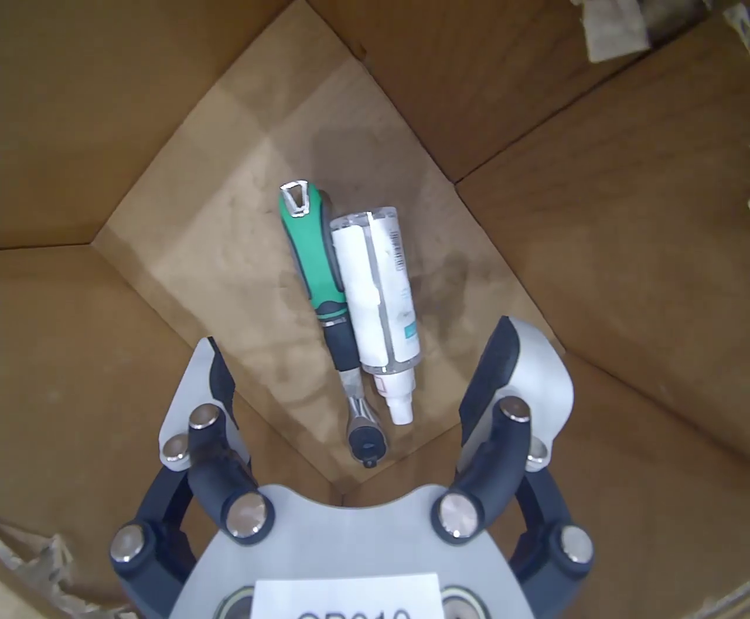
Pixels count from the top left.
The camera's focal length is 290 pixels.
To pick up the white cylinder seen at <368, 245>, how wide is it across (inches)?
1.5in

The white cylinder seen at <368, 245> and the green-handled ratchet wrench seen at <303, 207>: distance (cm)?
4.8cm

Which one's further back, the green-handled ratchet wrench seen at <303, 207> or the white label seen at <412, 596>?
the green-handled ratchet wrench

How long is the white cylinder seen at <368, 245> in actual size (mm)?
139mm

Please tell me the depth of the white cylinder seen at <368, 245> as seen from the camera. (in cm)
15.8cm

